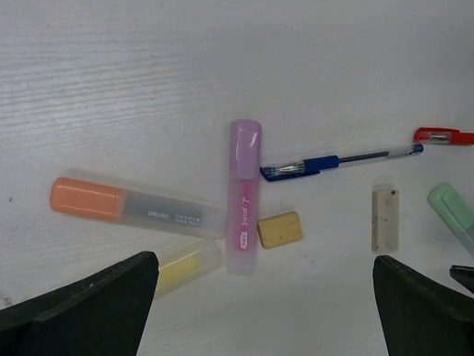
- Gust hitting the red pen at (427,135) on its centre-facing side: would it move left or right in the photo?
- Right.
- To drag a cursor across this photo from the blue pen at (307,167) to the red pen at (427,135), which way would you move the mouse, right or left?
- Right.
